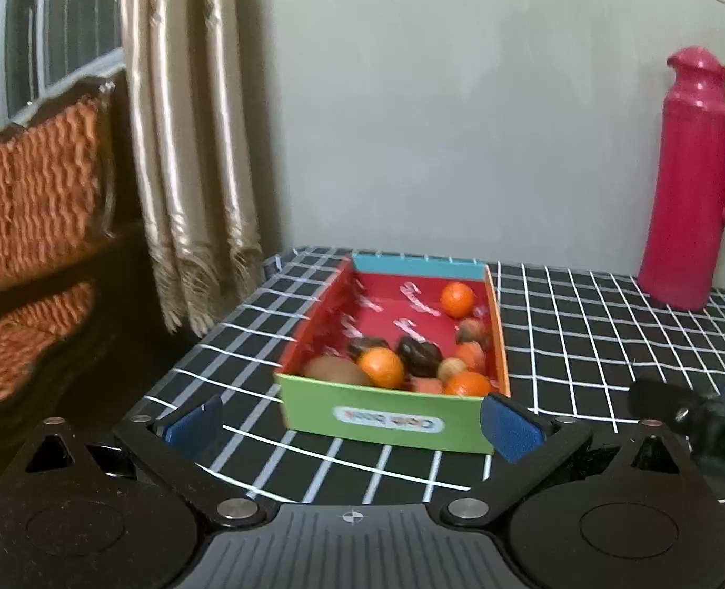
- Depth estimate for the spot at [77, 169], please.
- The distance from the camera to the spot at [77, 169] comes out to 61.4 centimetres.
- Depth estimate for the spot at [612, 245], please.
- The distance from the camera to the spot at [612, 245] comes out to 55.2 centimetres.
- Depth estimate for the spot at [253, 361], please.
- The distance from the camera to the spot at [253, 361] comes out to 38.4 centimetres.
